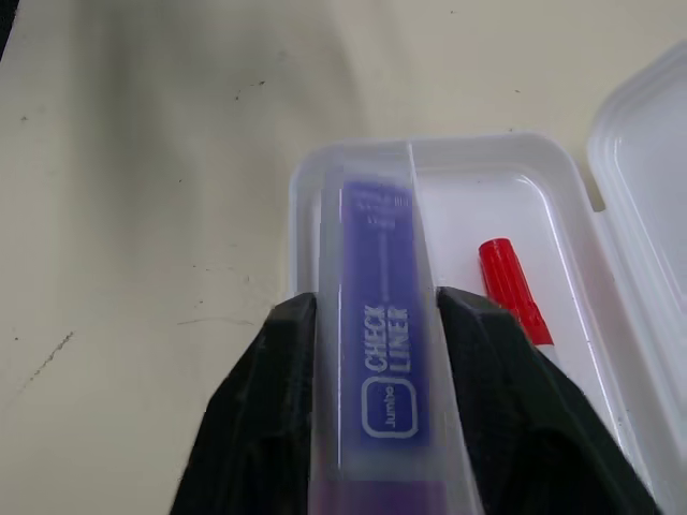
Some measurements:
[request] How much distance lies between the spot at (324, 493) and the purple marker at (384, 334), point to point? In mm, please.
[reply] 33
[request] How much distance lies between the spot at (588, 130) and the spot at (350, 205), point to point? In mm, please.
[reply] 110
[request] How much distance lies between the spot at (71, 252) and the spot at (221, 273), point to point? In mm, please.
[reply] 51
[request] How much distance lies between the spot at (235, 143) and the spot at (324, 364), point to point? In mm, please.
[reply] 101
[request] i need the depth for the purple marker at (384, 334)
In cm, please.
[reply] 9
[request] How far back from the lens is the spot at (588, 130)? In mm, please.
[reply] 157
